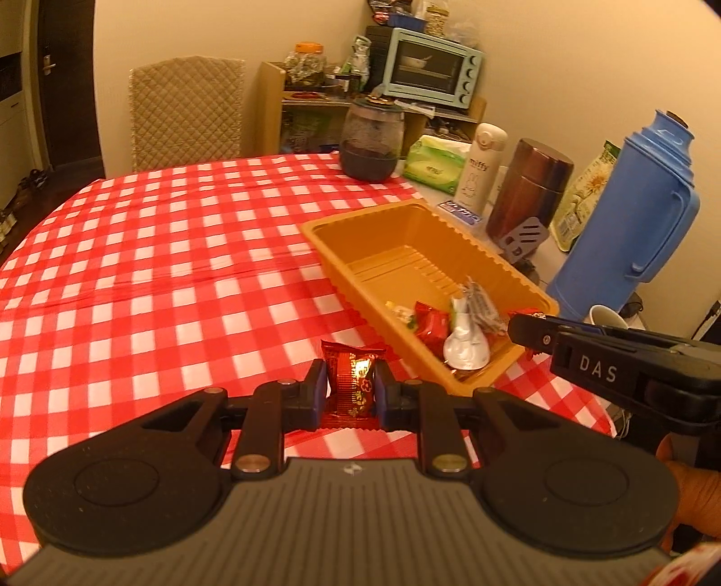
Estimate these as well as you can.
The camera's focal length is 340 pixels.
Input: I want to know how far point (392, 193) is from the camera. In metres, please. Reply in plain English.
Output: The depth of point (392, 193) is 0.638 m.
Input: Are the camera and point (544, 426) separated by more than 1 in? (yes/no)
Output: Yes.
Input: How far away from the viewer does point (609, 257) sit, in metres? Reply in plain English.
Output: From where the picture was taken, point (609, 257) is about 0.361 m away.
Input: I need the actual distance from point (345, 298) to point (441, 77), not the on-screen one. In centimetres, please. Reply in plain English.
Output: Between point (345, 298) and point (441, 77), the distance is 125.1 cm.
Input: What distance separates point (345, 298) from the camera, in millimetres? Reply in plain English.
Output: Point (345, 298) appears at a camera distance of 406 mm.
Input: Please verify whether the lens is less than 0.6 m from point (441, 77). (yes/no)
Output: No.
